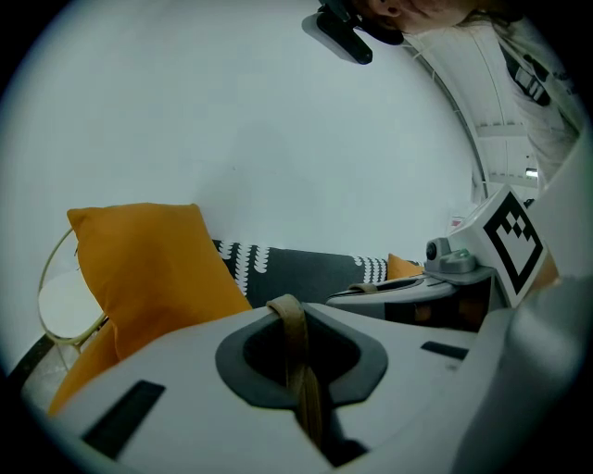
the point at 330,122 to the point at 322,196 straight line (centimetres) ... 36
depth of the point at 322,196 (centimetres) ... 60
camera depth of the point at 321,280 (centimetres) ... 58
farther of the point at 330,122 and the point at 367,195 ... point at 367,195
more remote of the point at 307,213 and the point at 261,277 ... point at 307,213
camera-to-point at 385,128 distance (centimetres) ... 62
